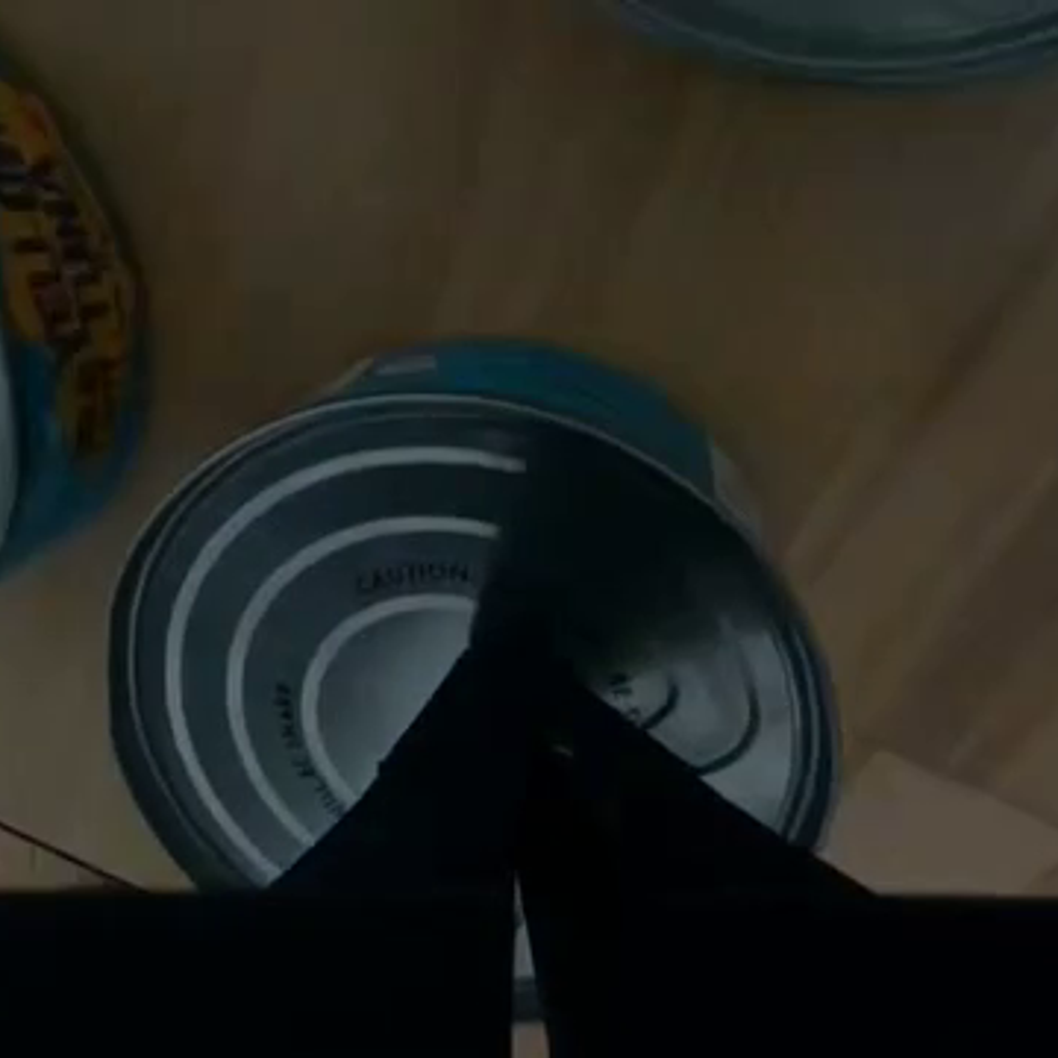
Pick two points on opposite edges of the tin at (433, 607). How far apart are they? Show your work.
Physical size ≈ 7.9 cm
Opposite edges: (114, 631), (779, 582)
Apparent size = √((779 − 114)² + (631 − 582)²) = 667 px
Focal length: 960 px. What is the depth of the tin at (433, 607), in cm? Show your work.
Depth = focal length × physical size / apparent size = 960 × 7.9 / 667 = 11.4 cm
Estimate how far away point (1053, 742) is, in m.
0.166
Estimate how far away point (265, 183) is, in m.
0.156
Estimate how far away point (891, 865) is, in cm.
18.3
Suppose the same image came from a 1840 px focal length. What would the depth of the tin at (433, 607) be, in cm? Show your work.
Depth = focal length × physical size / apparent size = 1840 × 7.9 / 667 = 21.8 cm
